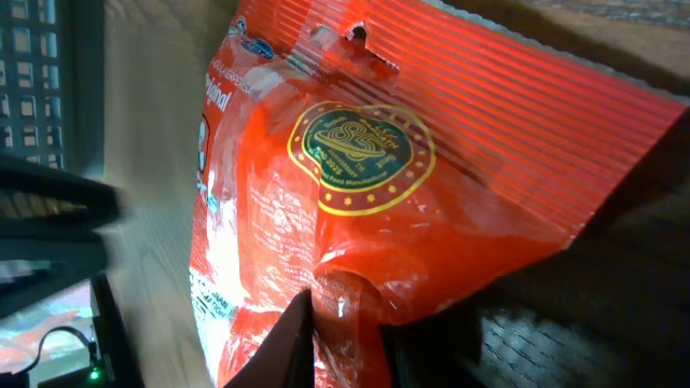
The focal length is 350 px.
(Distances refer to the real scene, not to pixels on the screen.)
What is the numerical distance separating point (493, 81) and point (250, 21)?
95 millimetres

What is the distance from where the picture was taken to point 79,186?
0.124m

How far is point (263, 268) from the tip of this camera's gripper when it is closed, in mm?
26

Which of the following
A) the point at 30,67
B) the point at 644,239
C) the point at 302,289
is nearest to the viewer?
the point at 644,239

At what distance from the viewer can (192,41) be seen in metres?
0.203

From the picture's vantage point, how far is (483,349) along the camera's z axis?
0.264ft

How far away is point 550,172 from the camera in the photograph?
2.57 inches

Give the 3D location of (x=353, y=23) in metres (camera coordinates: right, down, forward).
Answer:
(0.003, -0.047, 0.098)

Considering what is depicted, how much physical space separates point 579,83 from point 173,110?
9.41 inches

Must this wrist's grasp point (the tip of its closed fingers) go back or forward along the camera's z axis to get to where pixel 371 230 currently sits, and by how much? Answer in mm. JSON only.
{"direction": "back", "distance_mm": 22}

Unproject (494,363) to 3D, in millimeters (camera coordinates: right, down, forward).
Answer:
(35, 39, 79)

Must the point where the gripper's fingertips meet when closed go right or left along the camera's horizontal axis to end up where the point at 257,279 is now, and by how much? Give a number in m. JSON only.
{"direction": "left", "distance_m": 0.025}

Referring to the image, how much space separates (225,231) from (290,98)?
47 mm

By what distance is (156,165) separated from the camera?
27.8 cm

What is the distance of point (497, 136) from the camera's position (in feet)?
0.235

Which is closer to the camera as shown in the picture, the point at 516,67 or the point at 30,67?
the point at 516,67

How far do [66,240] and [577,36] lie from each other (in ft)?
0.471

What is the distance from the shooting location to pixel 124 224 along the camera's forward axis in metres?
0.400

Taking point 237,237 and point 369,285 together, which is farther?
point 237,237

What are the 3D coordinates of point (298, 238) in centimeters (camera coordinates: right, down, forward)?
(-1.1, 1.2, 8.8)

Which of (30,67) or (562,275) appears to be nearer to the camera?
(562,275)

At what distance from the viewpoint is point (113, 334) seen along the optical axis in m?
0.452

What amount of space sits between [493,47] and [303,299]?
0.071 m

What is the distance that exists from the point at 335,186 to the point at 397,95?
0.029 metres

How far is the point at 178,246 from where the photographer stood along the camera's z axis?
24.8cm

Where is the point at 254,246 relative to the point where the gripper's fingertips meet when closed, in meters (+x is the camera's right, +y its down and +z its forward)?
(-0.025, -0.019, 0.007)

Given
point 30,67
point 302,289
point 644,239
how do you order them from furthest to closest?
point 30,67 > point 302,289 > point 644,239
